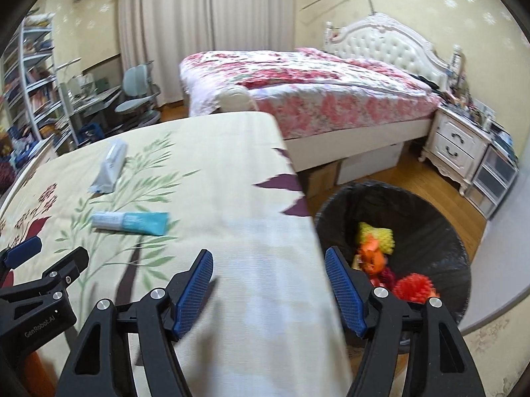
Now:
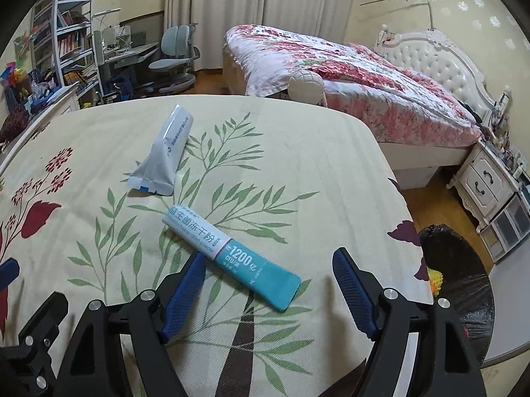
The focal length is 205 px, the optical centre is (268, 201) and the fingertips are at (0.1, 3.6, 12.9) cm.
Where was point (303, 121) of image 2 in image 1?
[209, 127]
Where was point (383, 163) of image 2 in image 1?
[272, 139]
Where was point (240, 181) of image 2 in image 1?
[151, 175]
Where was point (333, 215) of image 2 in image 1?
[207, 181]
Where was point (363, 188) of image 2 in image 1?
[239, 159]
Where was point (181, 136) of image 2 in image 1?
[119, 156]
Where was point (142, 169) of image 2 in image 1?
[96, 180]
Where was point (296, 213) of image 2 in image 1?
[181, 185]
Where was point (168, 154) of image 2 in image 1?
[110, 168]
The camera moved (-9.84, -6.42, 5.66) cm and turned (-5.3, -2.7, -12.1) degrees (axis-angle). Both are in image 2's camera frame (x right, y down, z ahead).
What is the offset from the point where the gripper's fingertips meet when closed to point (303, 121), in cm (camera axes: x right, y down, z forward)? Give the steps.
In image 1: (209, 127)
Lens distortion: too large to triangulate
Depth ≈ 24.7 cm
Right of the camera ≈ 4.5 cm
Down from the camera ≈ -10.3 cm
Offset = (right, down, depth) − fingertips = (4.5, -10.3, 24.7) − (0.1, 3.6, 12.9) = (4.4, -13.9, 11.8) cm
Would closing now pinch that exact spot? no
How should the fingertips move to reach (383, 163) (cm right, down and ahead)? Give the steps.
In image 1: (272, 139)
Lens distortion: too large to triangulate
Depth ≈ 21.8 cm
Right of the camera ≈ 14.0 cm
Down from the camera ≈ -4.6 cm
Offset = (right, down, depth) − fingertips = (14.0, -4.6, 21.8) − (0.1, 3.6, 12.9) = (13.9, -8.2, 8.9) cm
Would closing now pinch that exact spot? no
